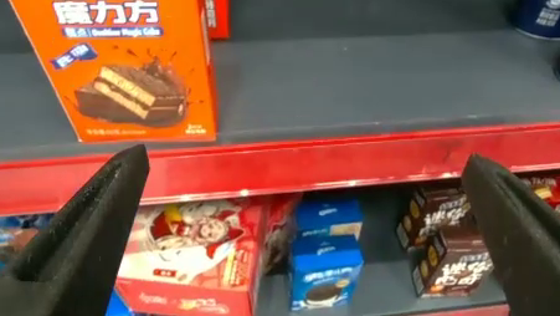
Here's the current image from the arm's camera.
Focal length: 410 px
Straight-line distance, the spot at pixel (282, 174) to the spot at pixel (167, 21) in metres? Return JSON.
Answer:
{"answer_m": 0.137}
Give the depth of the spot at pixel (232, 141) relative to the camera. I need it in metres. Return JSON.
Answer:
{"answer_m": 0.299}
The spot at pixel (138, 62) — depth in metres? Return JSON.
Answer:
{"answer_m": 0.247}
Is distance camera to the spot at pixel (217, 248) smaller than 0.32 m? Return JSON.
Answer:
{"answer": false}
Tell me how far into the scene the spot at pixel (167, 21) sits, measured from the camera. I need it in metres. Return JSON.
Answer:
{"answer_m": 0.229}
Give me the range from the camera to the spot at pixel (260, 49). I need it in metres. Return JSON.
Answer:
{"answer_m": 0.375}
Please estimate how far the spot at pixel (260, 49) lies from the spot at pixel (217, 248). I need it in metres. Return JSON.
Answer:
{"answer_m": 0.212}
